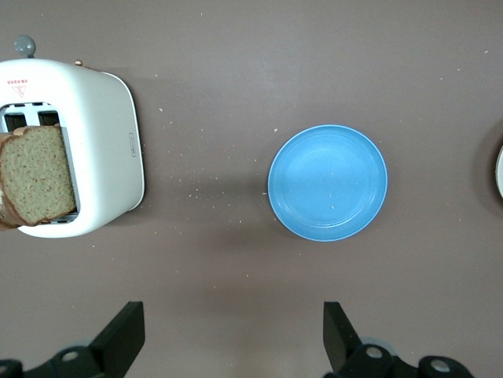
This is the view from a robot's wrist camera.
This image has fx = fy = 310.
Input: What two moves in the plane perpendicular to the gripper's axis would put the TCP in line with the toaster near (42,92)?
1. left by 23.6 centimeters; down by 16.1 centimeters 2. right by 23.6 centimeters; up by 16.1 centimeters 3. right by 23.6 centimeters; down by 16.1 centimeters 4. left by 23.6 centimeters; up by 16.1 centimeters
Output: 4
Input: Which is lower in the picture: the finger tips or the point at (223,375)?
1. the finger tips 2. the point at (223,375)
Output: 2
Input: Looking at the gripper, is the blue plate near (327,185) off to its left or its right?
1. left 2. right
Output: 2
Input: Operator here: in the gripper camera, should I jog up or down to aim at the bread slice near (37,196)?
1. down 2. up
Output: 2
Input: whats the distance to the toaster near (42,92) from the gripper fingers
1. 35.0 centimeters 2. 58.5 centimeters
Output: 1
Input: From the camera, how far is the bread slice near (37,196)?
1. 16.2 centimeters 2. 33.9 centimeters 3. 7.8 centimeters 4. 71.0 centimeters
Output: 2
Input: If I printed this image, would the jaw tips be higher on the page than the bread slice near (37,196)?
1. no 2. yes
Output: 1
